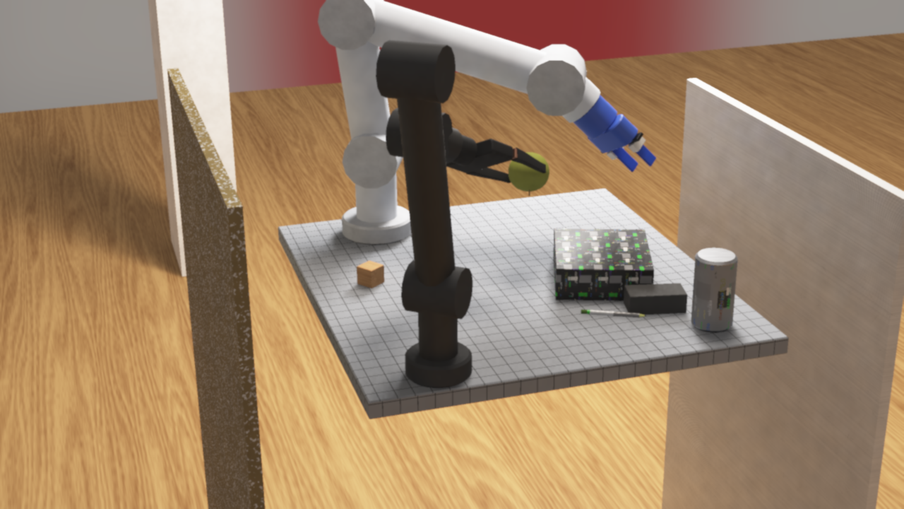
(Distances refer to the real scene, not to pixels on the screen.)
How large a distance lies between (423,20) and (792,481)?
3.606 ft

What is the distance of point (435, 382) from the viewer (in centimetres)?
195.9

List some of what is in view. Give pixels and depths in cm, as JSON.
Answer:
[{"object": "can", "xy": [714, 290], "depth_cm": 209.6}, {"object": "cube", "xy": [370, 274], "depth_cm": 229.1}]

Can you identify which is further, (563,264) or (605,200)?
(605,200)

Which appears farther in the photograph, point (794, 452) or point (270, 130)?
point (270, 130)

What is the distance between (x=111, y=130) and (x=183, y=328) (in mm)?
2163

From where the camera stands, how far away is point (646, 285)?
2.217 metres

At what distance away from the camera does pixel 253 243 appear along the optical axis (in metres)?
4.705

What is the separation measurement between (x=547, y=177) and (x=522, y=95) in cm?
418.0

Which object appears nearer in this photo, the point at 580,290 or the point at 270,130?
the point at 580,290

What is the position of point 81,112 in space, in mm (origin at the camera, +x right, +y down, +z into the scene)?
(-1729, -664, 6239)

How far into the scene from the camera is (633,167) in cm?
245.1

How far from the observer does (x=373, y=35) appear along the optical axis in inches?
92.78

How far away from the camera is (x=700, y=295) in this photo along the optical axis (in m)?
2.111

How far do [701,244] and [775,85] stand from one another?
4.006 metres

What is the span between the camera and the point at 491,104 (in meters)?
6.292

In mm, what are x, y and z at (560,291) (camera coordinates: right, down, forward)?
(182, 62, 2243)

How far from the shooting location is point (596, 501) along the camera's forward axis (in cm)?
317.4
